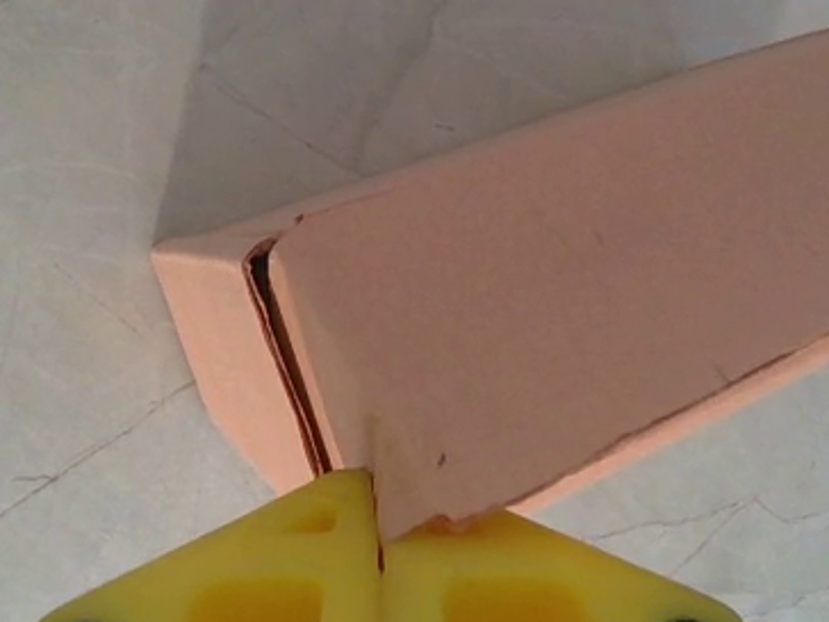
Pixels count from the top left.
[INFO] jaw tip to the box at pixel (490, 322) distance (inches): 1.0
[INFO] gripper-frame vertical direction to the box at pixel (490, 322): up
